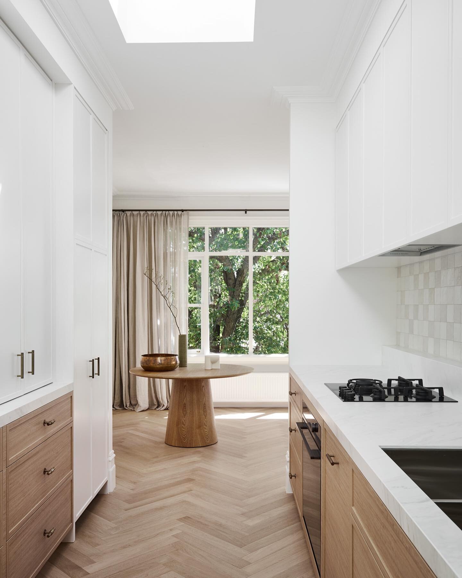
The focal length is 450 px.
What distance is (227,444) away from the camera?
173 inches

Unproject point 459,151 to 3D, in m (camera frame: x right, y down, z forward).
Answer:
(0.64, -0.38, 1.26)

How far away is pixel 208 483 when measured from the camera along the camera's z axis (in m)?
3.41

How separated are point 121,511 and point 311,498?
1387mm

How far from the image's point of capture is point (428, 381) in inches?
89.1

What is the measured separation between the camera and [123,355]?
5957 mm

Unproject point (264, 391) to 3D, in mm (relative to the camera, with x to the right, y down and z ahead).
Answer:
(450, 1367, 6035)

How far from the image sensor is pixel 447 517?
85cm

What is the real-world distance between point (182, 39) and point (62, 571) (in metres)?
2.84

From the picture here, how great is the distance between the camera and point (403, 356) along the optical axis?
2.64 m

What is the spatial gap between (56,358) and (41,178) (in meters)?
0.94

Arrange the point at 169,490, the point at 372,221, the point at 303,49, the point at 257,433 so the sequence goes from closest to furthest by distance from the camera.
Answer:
the point at 372,221 → the point at 303,49 → the point at 169,490 → the point at 257,433

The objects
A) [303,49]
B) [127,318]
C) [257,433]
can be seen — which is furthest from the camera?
[127,318]

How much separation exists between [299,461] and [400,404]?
89 centimetres

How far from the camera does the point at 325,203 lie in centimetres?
317

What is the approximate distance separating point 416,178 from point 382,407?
884 millimetres

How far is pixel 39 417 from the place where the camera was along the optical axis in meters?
2.03

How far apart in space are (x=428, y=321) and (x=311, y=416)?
2.95 feet

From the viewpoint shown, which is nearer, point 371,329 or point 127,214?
point 371,329

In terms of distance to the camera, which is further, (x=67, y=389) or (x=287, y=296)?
(x=287, y=296)

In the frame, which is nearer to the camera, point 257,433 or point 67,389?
point 67,389

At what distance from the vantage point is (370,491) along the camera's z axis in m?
1.16

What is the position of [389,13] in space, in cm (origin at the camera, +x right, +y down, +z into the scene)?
(68, -119, 196)
